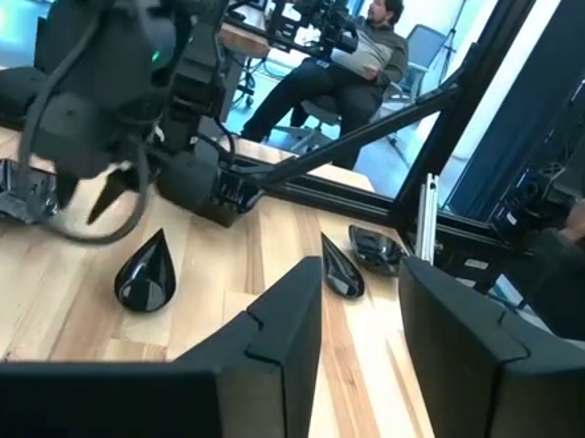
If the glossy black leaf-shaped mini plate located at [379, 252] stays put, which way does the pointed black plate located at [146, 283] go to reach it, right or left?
Right.

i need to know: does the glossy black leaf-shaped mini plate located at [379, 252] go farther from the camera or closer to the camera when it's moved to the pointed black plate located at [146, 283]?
Closer.

